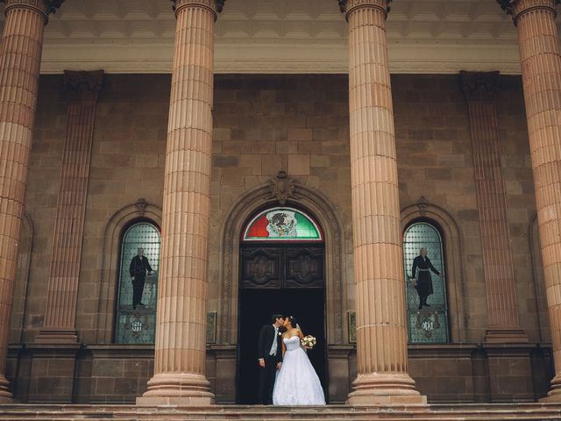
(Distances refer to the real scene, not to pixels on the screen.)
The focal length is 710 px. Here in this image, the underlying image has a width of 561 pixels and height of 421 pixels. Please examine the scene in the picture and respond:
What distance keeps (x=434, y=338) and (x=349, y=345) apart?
290 cm

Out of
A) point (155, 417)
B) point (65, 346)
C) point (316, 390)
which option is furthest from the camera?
point (65, 346)

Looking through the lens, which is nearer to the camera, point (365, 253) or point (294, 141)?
point (365, 253)

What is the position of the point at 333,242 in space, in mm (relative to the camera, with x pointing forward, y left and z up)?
(22641, -1684, -1016)

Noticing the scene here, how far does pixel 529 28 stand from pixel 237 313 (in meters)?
11.6

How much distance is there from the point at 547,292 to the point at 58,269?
1418 centimetres

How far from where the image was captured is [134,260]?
22.9 metres

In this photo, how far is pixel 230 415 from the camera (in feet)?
47.8

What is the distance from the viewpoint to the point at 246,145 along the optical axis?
2369cm

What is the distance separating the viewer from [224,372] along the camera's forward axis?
2109cm

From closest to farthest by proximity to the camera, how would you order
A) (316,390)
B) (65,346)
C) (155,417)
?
(155,417) < (316,390) < (65,346)

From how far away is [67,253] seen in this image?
22250 millimetres

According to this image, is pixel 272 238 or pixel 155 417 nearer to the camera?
pixel 155 417

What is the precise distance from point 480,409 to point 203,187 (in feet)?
25.7

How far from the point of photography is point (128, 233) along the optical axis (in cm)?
2328

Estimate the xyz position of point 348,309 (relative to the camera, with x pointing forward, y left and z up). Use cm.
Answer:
(2170, -207, -300)

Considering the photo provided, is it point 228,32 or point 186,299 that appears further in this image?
point 228,32

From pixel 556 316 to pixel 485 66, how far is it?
35.8 ft

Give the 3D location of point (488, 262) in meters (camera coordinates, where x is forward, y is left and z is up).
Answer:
(22.22, -6.49, -1.63)

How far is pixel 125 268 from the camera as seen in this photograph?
75.0 feet

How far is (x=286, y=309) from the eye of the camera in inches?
930

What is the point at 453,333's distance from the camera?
2177 centimetres

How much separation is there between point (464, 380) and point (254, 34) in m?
13.0
